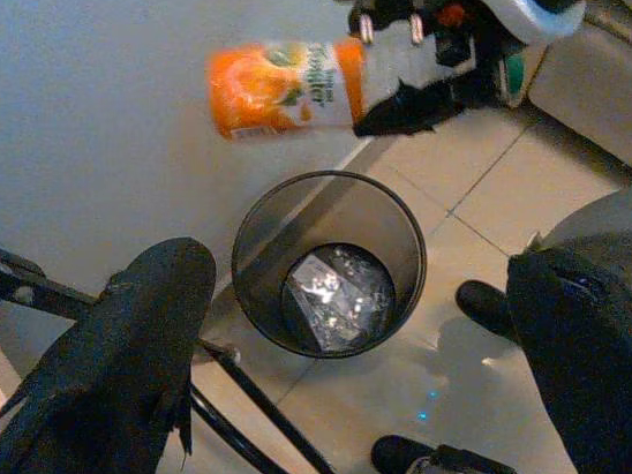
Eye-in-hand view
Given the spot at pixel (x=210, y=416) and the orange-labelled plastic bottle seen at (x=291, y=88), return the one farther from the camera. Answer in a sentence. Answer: Of the two, the spot at pixel (x=210, y=416) and the orange-labelled plastic bottle seen at (x=291, y=88), the farther is the spot at pixel (x=210, y=416).
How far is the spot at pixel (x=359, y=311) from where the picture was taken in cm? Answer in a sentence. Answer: The range from the camera to the spot at pixel (x=359, y=311) is 79.6 cm.
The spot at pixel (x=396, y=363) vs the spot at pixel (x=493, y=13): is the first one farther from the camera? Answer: yes
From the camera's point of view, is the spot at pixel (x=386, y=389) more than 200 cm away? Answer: no
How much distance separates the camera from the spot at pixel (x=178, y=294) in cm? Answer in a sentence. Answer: The camera sees the spot at pixel (x=178, y=294) at a depth of 8.5 cm.
